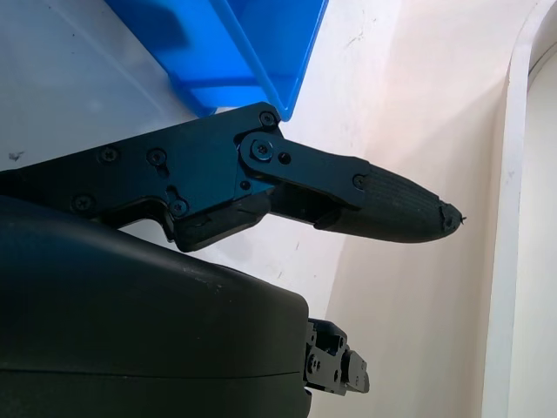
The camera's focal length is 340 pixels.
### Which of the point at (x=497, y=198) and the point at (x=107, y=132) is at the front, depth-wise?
The point at (x=107, y=132).

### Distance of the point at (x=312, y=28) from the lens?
About 0.209 metres.

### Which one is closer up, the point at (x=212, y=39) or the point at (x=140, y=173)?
The point at (x=140, y=173).

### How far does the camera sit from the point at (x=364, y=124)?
About 0.564 metres.

